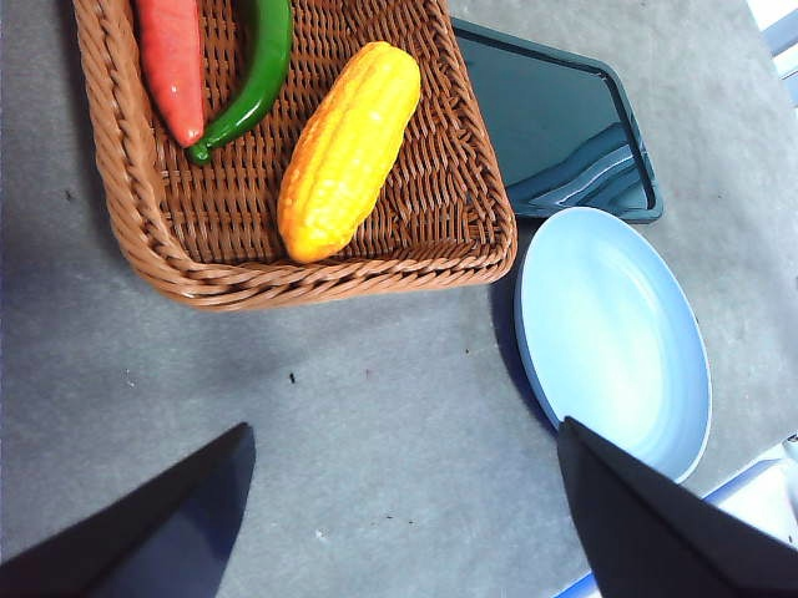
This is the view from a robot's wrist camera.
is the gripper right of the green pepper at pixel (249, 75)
yep
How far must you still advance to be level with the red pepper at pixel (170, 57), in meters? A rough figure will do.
Roughly 0.17 m.
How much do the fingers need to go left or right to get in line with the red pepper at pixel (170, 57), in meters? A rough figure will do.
It comes to 0.11 m left.
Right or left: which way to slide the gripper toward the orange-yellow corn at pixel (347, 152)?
Going by the photo, left.
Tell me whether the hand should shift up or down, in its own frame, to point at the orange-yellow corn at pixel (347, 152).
It's up in the gripper's frame.
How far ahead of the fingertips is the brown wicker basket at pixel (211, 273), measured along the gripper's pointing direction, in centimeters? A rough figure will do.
Something like 9 cm.
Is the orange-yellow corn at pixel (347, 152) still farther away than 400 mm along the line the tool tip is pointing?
nope
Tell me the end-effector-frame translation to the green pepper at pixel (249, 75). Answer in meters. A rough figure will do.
You'd move 0.08 m left, 0.08 m up and 0.20 m forward.
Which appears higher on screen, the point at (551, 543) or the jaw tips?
In the shot, the jaw tips appear higher than the point at (551, 543).
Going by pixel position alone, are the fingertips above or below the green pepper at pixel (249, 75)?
The fingertips appear below the green pepper at pixel (249, 75) in the picture.
